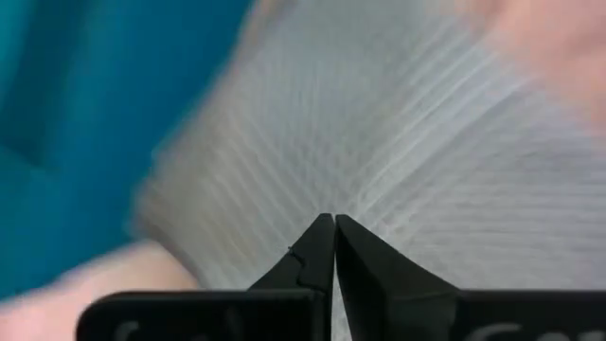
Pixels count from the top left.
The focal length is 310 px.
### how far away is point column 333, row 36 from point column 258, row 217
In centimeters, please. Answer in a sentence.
distance from point column 258, row 217 to point column 333, row 36 is roughly 10.0 centimeters

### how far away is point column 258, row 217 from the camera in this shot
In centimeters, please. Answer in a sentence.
The distance between the lens and point column 258, row 217 is 16.2 centimeters.

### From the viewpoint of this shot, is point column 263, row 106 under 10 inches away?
yes

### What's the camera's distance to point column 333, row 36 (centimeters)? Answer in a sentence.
From the lens, point column 333, row 36 is about 15.2 centimeters away.

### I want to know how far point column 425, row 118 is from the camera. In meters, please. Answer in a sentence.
Along the camera's viewing axis, point column 425, row 118 is 0.137 meters out.

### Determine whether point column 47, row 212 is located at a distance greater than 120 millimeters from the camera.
yes

